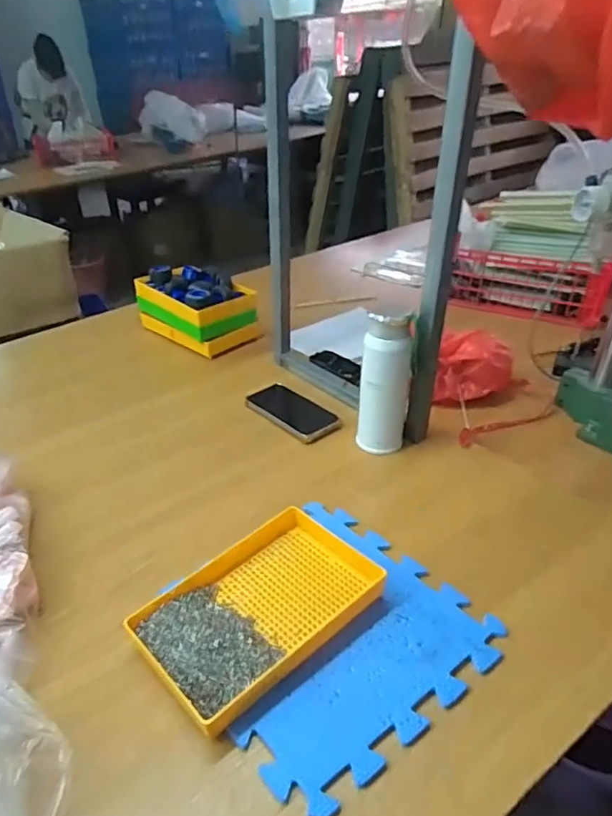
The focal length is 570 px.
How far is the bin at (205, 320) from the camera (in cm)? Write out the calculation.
Endpoints: (133, 281), (259, 336)
True size ~ 28.7 cm
Size in the image = sqrt((259 - 133)**2 + (336 - 281)**2) = 137 px
Distance from the camera = focal length * true size / size in the image = 570 * 28.7 / 137 = 119.4 cm
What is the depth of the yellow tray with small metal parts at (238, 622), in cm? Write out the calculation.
Endpoints: (164, 685), (336, 535)
True size ~ 24.3 cm
Size in the image = sqrt((336 - 164)**2 + (685 - 535)**2) = 228 px
Distance from the camera = focal length * true size / size in the image = 570 * 24.3 / 228 = 60.8 cm
